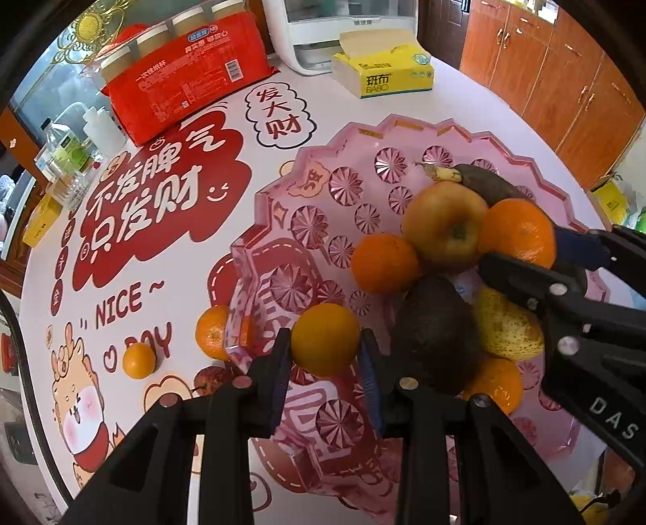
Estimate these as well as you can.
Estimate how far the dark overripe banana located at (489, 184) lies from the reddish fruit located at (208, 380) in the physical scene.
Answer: About 24.0 cm
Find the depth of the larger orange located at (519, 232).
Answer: About 8.4 cm
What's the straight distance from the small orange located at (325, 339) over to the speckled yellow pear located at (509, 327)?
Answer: About 10.6 cm
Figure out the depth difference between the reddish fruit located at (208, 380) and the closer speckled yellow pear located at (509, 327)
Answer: About 3.7 cm
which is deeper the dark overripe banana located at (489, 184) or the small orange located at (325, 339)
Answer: The dark overripe banana
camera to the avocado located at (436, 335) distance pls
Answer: About 11.9 cm
